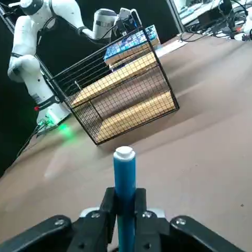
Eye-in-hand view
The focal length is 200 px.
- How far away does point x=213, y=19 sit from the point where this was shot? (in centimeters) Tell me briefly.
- Roughly 129.6 centimeters.
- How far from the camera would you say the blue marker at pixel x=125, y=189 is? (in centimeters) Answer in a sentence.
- I'd estimate 13.5 centimeters.
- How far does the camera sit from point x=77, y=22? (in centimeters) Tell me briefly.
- 105.9 centimeters or so.
